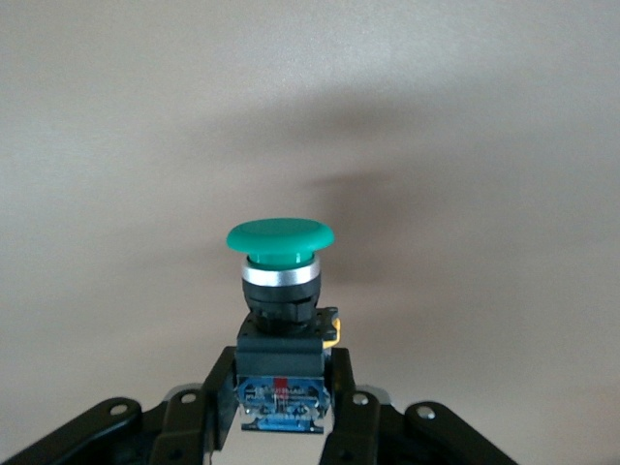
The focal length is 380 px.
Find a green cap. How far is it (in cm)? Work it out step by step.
Position in the image: (274, 242)
Edge pixels: (228, 244), (329, 244)
Apparent size = 329 - 228 = 101 px
Real size ≈ 3.6 cm
Depth = focal length · real size / apparent size = 380 · 3.6 / 101 = 13.5 cm
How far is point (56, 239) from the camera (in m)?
0.294
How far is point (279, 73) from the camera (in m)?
0.233
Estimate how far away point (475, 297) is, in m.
0.273
